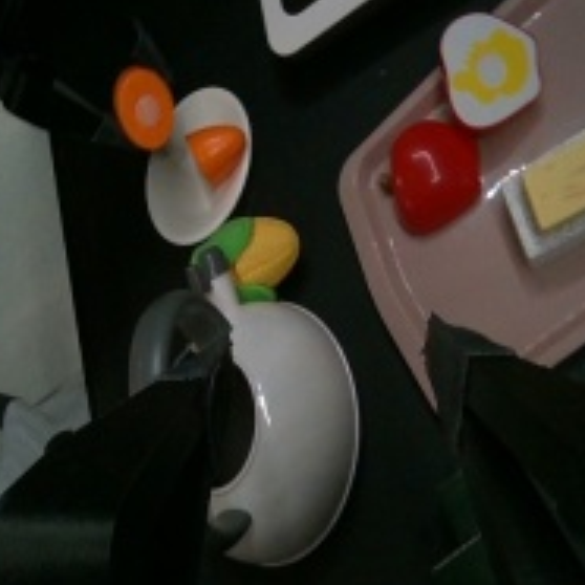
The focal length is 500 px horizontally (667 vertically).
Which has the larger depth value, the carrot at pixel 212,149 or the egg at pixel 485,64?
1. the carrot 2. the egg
1

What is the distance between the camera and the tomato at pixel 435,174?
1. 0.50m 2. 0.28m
2

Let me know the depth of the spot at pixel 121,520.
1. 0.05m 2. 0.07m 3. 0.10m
2

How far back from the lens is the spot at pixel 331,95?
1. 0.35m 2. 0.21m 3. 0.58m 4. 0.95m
1

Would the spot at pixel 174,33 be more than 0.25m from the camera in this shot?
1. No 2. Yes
2

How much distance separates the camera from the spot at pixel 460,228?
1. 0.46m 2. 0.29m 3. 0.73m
2

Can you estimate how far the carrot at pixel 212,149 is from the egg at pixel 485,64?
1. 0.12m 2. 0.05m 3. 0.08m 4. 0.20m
4

